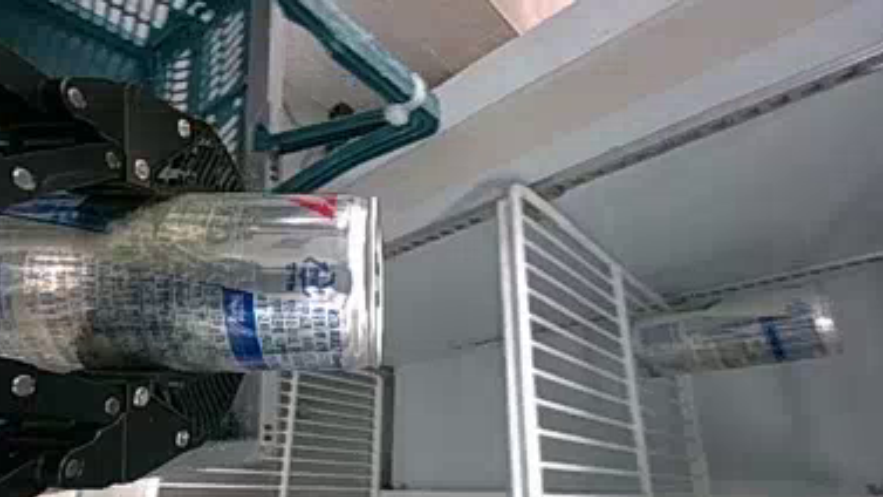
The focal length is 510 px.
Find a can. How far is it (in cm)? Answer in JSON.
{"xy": [200, 282], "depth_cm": 13.5}
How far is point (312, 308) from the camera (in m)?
0.136
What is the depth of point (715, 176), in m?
0.333
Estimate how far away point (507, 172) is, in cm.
32.9
